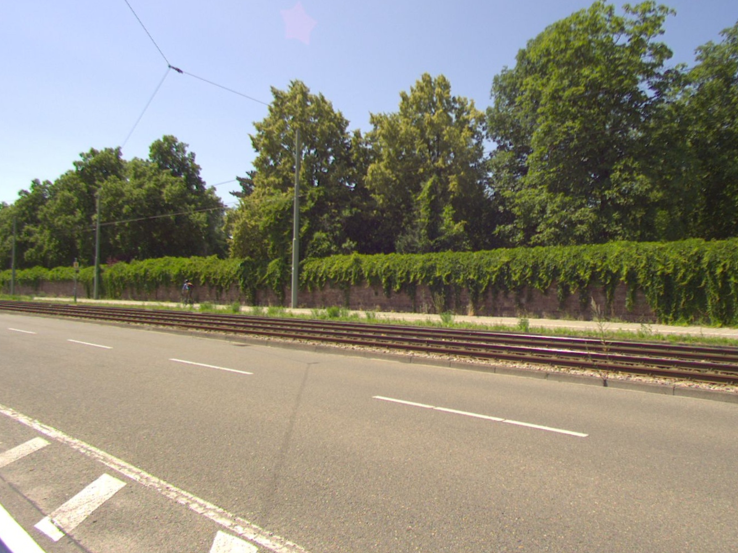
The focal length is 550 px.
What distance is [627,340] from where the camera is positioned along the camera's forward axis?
1456cm

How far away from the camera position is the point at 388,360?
11414mm

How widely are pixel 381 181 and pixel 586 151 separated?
47.7ft

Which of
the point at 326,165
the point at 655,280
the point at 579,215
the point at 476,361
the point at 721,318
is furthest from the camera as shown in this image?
the point at 326,165

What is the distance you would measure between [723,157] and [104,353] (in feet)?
76.3

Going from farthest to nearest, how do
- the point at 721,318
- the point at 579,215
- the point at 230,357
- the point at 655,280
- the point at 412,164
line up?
1. the point at 412,164
2. the point at 579,215
3. the point at 655,280
4. the point at 721,318
5. the point at 230,357

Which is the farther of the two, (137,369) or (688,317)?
(688,317)

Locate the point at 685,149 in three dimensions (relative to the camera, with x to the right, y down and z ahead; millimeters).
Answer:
(13516, -5286, 22256)

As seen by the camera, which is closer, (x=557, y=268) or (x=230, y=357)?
(x=230, y=357)

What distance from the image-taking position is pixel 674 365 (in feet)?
33.6

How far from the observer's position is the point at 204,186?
225 ft

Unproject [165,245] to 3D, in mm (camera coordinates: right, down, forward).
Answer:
(-23260, -3552, 66434)

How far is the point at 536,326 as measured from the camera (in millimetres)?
19548

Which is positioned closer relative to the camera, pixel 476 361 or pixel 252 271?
pixel 476 361

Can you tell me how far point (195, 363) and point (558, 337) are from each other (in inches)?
400

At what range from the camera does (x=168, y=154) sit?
6647 cm

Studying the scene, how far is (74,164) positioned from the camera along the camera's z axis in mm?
65650

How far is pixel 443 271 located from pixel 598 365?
630 inches

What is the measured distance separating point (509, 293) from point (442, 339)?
821 centimetres

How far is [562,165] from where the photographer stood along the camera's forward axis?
23379mm

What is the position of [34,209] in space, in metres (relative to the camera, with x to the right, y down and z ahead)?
(-46.08, -9.05, 81.46)

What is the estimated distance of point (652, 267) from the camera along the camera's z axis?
62.0 feet

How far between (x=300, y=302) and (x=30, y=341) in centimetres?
1849
